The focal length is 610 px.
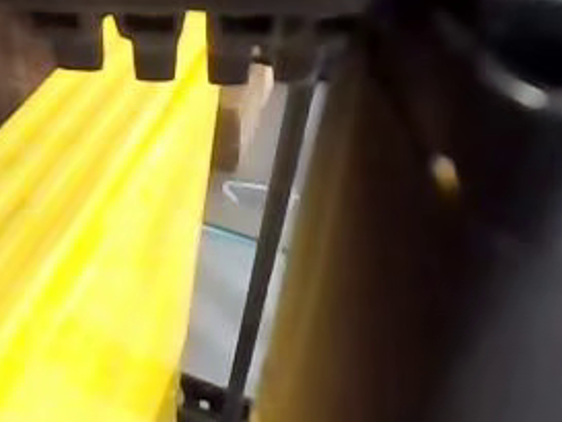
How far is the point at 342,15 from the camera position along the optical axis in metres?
0.062

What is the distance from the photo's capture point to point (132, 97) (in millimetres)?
222

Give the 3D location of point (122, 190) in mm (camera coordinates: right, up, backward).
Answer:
(-55, 7, -208)

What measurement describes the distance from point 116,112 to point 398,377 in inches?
7.20

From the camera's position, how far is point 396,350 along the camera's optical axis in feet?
0.176

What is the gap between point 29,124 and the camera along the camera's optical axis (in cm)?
20.4

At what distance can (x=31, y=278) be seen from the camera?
169 millimetres

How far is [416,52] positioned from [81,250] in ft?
0.521

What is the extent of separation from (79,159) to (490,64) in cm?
17.6

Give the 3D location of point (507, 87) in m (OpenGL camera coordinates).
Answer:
(0.015, 0.008, -0.043)

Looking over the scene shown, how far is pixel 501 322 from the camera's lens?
4.8 cm

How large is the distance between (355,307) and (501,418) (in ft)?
0.043

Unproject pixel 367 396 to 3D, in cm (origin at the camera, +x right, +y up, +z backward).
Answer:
(0.7, -1.6, -5.7)

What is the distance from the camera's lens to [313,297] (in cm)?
6.3

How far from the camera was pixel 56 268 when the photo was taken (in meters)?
0.175

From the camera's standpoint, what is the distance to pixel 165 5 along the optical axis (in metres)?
0.063

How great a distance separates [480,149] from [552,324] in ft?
0.043
